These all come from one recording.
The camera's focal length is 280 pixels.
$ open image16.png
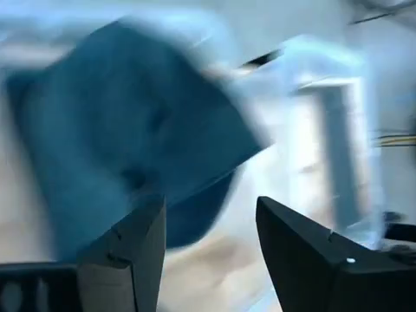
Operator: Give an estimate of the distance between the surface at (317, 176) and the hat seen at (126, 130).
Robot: 458 millimeters
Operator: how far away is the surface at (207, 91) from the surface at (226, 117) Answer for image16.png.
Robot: 27 millimeters
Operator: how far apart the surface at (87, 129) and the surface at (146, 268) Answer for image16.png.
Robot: 190 millimeters
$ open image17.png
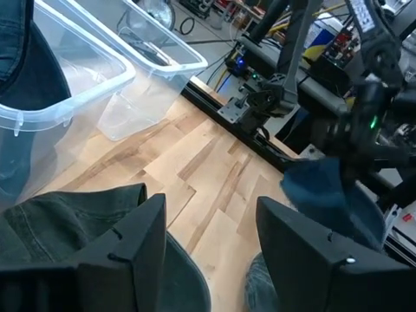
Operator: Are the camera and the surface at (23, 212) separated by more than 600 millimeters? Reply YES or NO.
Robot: NO
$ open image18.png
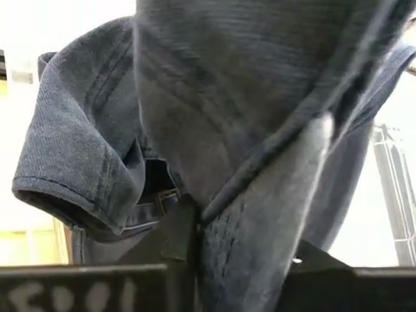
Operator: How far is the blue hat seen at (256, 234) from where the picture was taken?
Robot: 63 millimeters
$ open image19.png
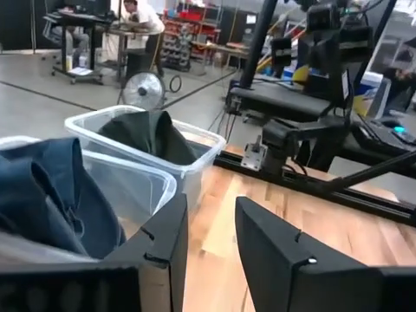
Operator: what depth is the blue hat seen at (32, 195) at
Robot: 265 millimeters
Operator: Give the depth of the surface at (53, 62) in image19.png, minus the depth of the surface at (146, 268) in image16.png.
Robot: 5168 millimeters
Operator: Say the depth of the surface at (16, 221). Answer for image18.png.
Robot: 225 millimeters
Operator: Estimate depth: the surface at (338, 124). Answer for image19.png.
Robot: 830 millimeters
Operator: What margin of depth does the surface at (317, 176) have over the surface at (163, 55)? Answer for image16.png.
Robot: 353 millimeters
